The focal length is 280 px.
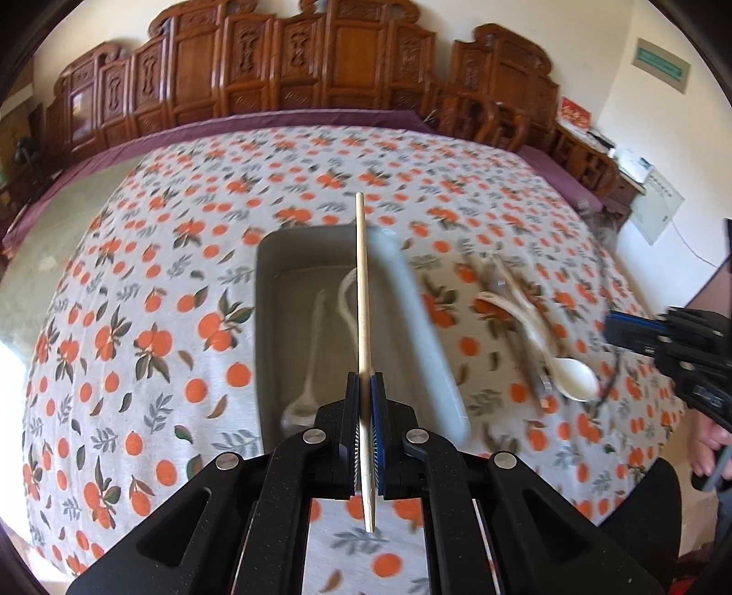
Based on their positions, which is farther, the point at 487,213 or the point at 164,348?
the point at 487,213

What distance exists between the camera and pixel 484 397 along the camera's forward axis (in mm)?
226

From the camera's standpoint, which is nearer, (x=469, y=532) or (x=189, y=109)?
(x=469, y=532)

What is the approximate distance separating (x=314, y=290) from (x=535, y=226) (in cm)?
40.2

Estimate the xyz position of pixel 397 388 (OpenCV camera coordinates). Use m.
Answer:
(0.026, 0.062, 0.222)

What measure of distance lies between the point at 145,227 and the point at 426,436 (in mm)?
425

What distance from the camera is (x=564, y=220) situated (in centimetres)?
46.1

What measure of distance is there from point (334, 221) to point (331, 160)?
18.0 cm

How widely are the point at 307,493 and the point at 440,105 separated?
1.267 meters

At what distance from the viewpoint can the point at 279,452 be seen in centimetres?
7.1

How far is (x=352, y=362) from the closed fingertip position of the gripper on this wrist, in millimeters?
100

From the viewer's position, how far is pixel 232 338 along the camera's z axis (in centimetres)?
22.7

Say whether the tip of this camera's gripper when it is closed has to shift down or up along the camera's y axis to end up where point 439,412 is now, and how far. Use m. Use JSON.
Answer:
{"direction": "down", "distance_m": 0.040}

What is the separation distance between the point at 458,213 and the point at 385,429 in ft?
1.238

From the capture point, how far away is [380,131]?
1.839 feet

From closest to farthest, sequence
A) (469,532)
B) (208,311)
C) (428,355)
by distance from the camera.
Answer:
(469,532), (428,355), (208,311)

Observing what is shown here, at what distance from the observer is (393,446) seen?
0.260 feet

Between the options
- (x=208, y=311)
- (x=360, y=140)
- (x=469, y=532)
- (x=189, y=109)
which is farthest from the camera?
(x=189, y=109)

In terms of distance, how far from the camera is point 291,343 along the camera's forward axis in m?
0.232

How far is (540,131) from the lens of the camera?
3.680 feet

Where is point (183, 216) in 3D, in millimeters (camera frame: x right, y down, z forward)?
(-253, -131, 314)

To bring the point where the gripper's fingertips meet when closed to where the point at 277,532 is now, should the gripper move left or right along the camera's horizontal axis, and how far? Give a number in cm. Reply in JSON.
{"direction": "left", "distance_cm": 1.8}

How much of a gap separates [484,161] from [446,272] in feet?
1.423

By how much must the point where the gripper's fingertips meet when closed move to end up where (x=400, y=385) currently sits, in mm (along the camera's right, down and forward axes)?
(28, 25, 93)

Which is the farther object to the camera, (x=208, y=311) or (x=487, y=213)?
(x=487, y=213)

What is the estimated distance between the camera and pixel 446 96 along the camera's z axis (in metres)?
0.824

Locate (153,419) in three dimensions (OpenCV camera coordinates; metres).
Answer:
(-0.177, 0.090, 0.172)
